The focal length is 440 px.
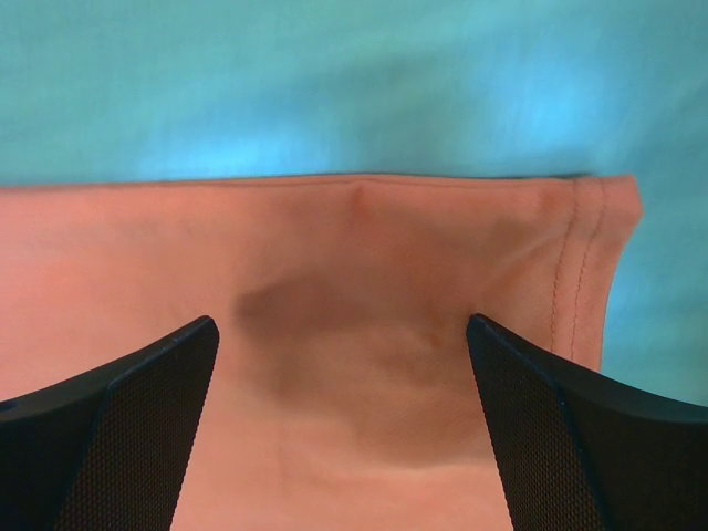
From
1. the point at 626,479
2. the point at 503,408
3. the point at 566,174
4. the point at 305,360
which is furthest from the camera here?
the point at 305,360

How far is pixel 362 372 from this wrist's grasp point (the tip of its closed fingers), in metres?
0.026

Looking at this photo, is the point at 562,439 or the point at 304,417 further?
the point at 304,417

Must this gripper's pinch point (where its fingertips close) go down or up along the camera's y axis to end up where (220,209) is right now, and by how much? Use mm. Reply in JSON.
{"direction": "up", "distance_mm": 40}

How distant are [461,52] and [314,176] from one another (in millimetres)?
59

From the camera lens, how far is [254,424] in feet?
0.580

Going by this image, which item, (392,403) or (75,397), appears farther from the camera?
(392,403)

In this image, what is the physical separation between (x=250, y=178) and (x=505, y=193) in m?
0.084

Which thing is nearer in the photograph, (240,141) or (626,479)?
(626,479)

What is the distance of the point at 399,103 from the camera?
13.5 cm

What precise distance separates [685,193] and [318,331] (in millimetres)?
128

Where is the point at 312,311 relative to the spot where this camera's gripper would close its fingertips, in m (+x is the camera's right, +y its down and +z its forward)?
(-0.010, -0.004, 0.010)

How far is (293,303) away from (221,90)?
7.6 centimetres

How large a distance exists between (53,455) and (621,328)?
159mm

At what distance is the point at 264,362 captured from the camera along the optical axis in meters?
0.168

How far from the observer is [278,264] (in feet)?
0.510

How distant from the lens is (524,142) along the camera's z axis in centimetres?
13.4

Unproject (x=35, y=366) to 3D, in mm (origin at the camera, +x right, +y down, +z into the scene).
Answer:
(-137, 42, 183)

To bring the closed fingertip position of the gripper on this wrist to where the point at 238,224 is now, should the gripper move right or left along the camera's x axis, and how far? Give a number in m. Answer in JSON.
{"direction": "left", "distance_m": 0.036}

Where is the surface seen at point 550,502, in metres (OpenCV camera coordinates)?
(0.039, 0.048, 0.087)

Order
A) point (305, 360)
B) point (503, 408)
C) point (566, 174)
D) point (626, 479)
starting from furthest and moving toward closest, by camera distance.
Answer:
point (305, 360) → point (566, 174) → point (503, 408) → point (626, 479)

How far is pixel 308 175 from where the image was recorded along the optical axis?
145 millimetres

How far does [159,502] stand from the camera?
107mm

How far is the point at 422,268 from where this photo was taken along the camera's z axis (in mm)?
149

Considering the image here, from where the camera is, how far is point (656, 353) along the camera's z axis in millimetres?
147

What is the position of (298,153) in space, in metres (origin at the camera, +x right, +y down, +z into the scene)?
(-0.019, -0.038, 0.143)

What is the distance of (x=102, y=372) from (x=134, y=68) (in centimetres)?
10.1
